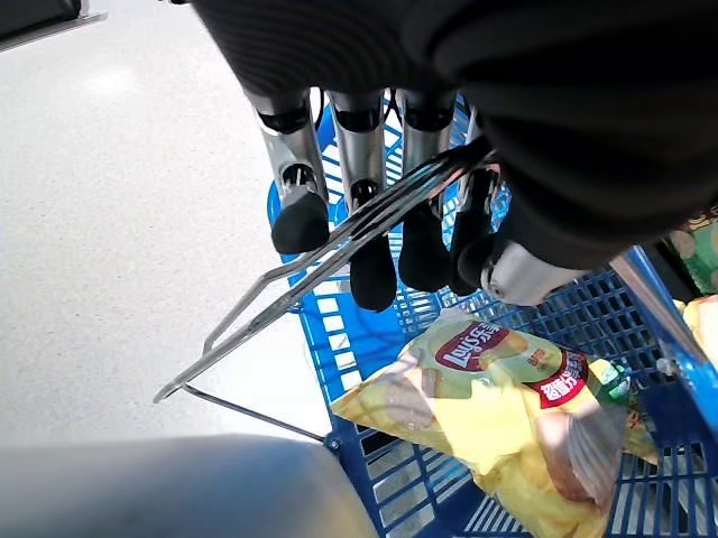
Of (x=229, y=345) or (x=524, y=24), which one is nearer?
(x=524, y=24)

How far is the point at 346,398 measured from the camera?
251 mm

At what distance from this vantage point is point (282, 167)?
0.387 feet

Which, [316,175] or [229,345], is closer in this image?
[316,175]

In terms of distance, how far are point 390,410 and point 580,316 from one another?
231 millimetres

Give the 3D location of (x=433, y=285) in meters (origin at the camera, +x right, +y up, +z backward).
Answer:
(0.025, 0.002, -0.133)

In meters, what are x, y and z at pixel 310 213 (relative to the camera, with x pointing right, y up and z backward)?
(-0.018, 0.024, -0.112)

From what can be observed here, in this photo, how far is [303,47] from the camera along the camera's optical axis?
68mm

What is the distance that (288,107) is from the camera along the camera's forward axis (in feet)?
0.328

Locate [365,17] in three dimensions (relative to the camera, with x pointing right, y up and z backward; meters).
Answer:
(0.000, 0.047, -0.061)

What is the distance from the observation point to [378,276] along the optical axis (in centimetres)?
13.0

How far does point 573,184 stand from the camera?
2.32 inches

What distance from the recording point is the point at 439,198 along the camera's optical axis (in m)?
0.129

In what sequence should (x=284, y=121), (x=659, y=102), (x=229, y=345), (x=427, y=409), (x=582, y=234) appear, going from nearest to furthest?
(x=659, y=102), (x=582, y=234), (x=284, y=121), (x=229, y=345), (x=427, y=409)

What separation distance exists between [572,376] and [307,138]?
25.5 cm

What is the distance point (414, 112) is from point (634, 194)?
0.254 ft

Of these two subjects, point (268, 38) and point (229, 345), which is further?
point (229, 345)

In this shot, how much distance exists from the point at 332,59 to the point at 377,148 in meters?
0.060

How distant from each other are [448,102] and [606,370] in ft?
0.853

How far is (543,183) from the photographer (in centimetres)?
6.2

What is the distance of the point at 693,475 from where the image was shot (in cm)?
24.4

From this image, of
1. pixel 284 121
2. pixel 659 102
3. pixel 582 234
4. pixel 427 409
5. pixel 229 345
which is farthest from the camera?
pixel 427 409

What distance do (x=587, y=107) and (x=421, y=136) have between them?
0.077m
